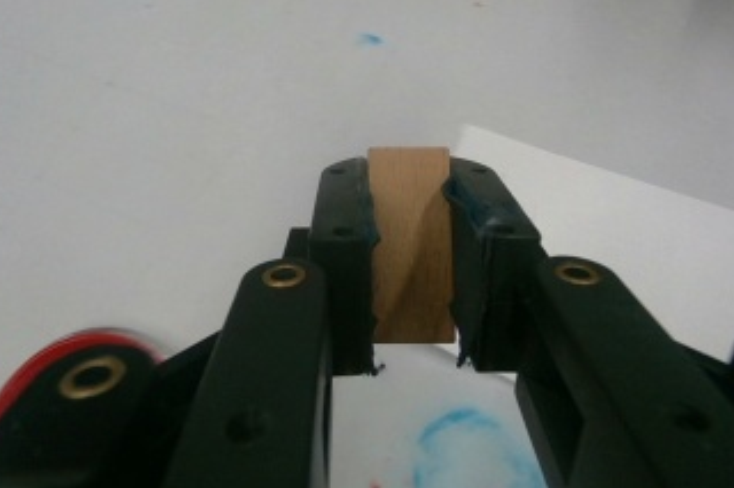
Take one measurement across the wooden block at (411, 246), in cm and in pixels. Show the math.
Real size ≈ 4.0 cm
Edge pixels: (408, 149), (414, 341)
Size in the image = √((414 - 408)² + (341 - 149)²) = 192 px
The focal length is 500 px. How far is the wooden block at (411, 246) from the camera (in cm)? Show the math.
Depth = focal length · real size / size in the image = 500 · 4.0 / 192 = 10.4 cm
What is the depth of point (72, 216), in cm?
23.2
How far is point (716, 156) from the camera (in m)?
0.220
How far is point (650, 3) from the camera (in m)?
0.253
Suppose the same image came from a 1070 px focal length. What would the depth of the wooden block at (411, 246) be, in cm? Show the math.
Depth = focal length · real size / size in the image = 1070 · 4.0 / 192 = 22.3 cm
